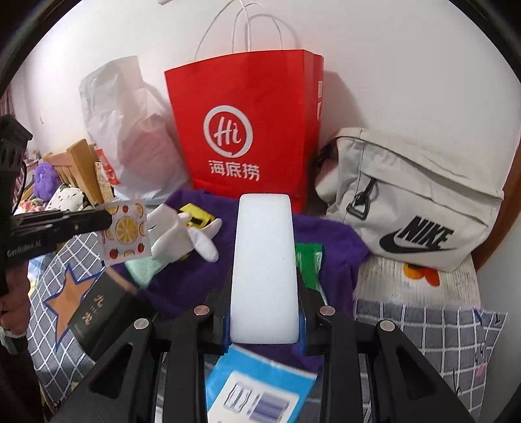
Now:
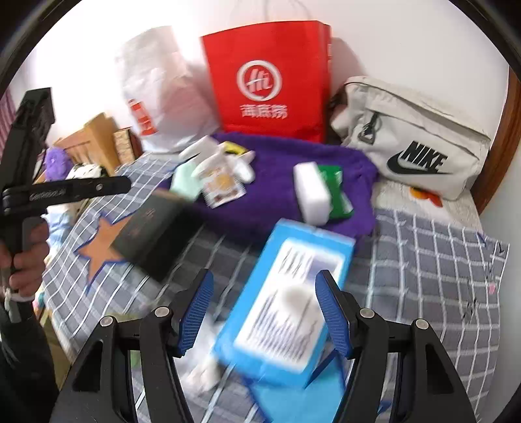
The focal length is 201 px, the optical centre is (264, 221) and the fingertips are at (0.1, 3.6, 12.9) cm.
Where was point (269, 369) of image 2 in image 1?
out of view
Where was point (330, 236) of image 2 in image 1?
[288, 368]
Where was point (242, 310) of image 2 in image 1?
out of view
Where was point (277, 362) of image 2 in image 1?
out of view
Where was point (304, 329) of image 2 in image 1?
out of view
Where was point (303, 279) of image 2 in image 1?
[249, 415]
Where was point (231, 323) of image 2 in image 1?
out of view
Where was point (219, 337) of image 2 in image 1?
out of view
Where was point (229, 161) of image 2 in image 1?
[190, 234]
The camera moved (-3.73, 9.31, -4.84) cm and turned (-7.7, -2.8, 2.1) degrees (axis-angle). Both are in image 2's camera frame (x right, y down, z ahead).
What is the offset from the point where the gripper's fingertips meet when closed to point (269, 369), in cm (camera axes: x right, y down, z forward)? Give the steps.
Same point in image 1: out of view, so can't triangulate
Depth by eye ≈ 13.2 cm
Right of the camera ≈ 0.4 cm
Down from the camera ≈ 12.1 cm
From the fingertips = (right, down, depth) - fingertips = (0.4, 12.1, 13.2) - (0.1, 3.6, 12.9) = (0.3, 8.5, 0.3) cm
If I closed now, would that point be between the fingertips? no
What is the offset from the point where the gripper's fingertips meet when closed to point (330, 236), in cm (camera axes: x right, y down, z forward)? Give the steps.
Same point in image 1: (288, 368)
Lens distortion: too large to triangulate
Depth by eye ≈ 20.3 cm
Right of the camera ≈ 6.9 cm
Down from the camera ≈ 1.5 cm
From the fingertips = (right, down, depth) - fingertips = (6.9, 1.5, 20.3) - (0.1, 3.6, 12.9) = (6.8, -2.1, 7.4) cm
If I closed now, would that point be between the fingertips? no
